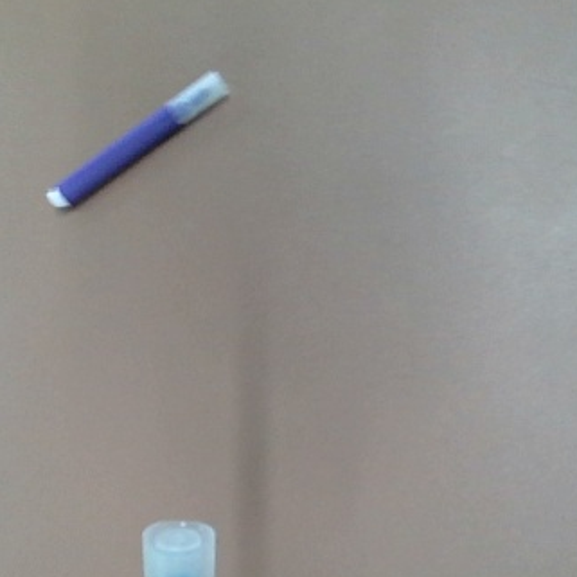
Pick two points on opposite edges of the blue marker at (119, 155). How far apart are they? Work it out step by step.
Physical span ≈ 13.3 cm
Endpoints: (54, 204), (222, 80)
Apparent span = sqrt((222 - 54)^2 + (204 - 80)^2) = 209 px
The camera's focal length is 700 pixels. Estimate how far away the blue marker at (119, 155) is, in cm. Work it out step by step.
Distance = focal length * physical span / apparent span = 700 * 13.3 / 209 = 44.5 cm
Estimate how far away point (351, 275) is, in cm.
37.3
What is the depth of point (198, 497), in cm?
37.7
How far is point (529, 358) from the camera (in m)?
0.329
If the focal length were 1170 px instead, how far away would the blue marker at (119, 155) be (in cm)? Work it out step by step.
Distance = focal length * physical span / apparent span = 1170 * 13.3 / 209 = 74.5 cm
